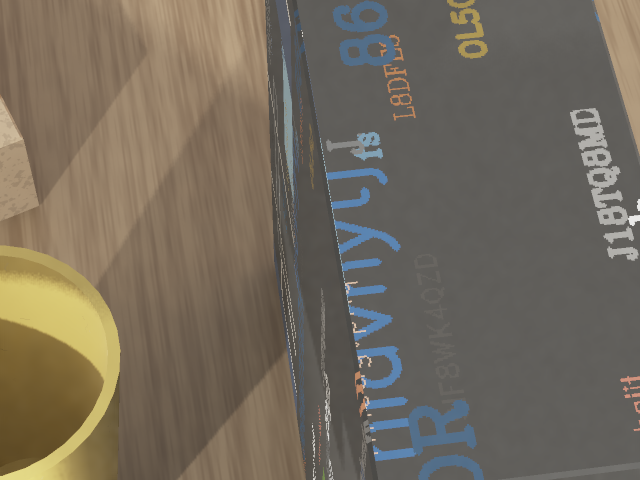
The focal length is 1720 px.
Q1. Along the viewing direction, how far away is the spot at pixel <552, 193>?
A1. 0.32 m

Q2. Report the point-to-point distance between the spot at pixel <103, 461> and the spot at pixel <521, 476>.
A2. 0.16 m

Q3. How much farther off is the spot at pixel <103, 461> than the spot at pixel <498, 109>?
A3. 0.09 m

Q4. am i right that the spot at pixel <115, 468> is further from camera than the spot at pixel <521, 476>
A4. yes

